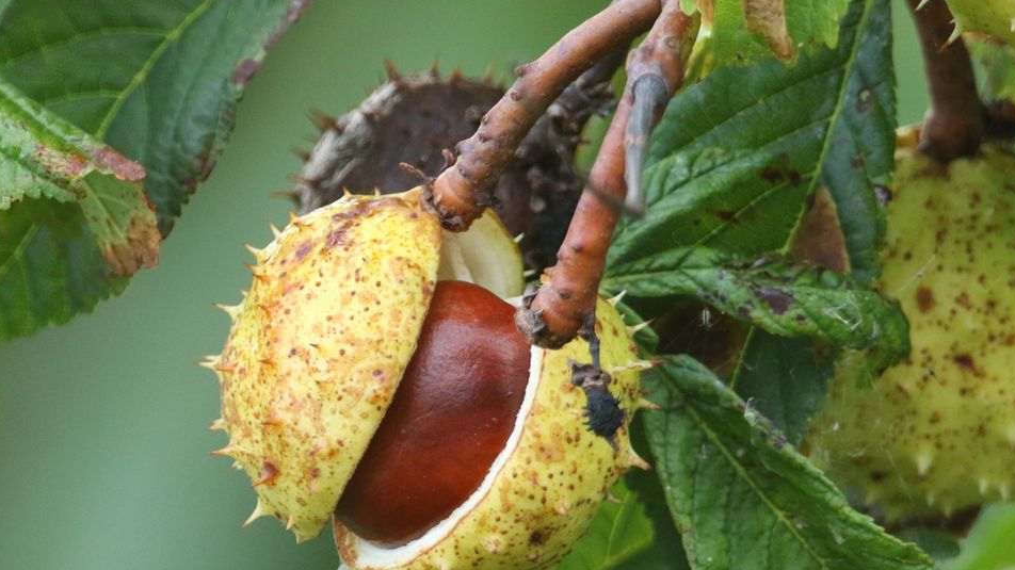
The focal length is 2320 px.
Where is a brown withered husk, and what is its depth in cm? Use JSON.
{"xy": [438, 129], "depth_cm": 36.0}
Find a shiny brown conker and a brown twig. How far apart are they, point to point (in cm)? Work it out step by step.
Shiny brown conker: pixel (441, 417), depth ~ 29.2 cm
Brown twig: pixel (608, 186), depth ~ 25.8 cm
Difference in the image plane ~ 3.2 cm
Depth difference = 29.2 - 25.8 = 3.4 cm
Distance = sqrt(difference in the image plane**2 + depth difference**2) = sqrt(3.2**2 + 3.4**2) = 4.7 cm
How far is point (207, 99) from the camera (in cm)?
35.5
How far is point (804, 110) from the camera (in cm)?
33.3
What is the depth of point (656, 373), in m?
0.316
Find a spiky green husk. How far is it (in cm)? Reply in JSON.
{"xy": [324, 348], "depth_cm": 28.9}
